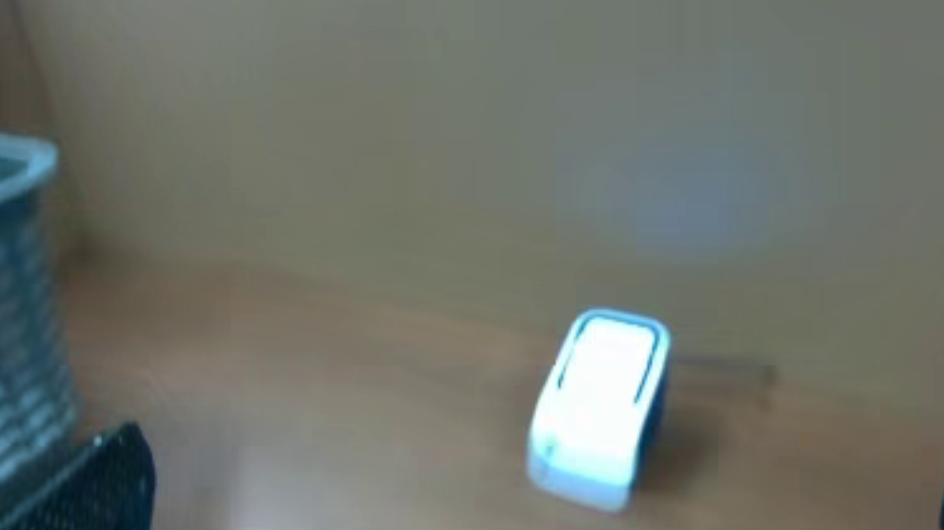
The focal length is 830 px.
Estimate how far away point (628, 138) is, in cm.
72.6
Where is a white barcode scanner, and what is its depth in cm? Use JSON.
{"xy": [597, 412], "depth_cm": 66.8}
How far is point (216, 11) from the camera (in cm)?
85.5
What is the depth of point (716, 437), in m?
0.730
